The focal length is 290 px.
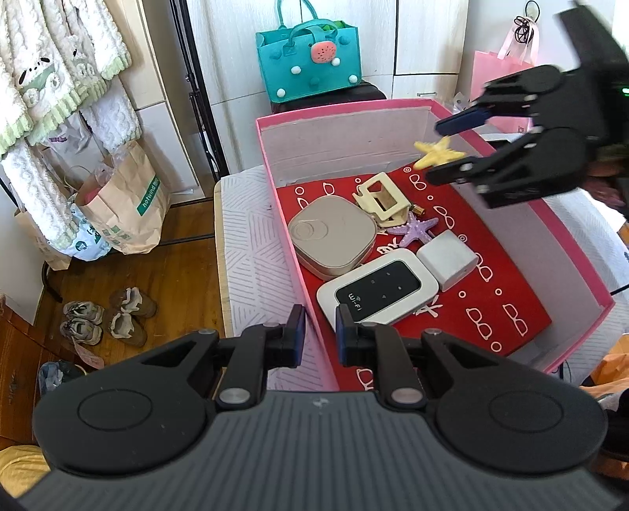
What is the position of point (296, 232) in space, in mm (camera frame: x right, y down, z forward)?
(-19, -9, 264)

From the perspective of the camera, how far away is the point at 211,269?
1.09 metres

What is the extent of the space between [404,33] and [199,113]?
84.5 centimetres

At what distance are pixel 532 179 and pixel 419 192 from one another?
0.583 feet

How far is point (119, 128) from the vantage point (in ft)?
2.72

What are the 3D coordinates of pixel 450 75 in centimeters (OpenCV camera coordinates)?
(58.9, -74.0, 105.0)

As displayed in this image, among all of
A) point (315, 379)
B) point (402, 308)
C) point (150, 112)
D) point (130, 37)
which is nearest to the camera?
point (315, 379)

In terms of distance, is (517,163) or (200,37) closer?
(517,163)

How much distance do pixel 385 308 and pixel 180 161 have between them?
118.1 cm

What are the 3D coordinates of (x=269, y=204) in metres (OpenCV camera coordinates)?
(-0.056, -0.043, 0.333)

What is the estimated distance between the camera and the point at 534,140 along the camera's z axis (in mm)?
150

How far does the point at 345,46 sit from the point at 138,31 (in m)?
0.71

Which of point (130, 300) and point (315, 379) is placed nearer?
point (315, 379)

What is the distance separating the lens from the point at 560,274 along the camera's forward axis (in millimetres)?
176

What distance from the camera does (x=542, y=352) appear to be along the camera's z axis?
0.642 ft

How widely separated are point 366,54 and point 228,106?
1.764 ft

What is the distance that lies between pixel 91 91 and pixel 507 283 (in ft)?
3.34

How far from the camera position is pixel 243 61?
81.3 centimetres

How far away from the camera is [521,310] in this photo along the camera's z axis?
0.681 ft

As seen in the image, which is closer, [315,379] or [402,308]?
[315,379]

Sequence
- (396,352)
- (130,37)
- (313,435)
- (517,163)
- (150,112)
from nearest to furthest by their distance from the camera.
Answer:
(313,435), (396,352), (517,163), (130,37), (150,112)

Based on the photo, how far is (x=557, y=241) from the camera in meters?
0.18

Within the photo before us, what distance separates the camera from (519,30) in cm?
59.7
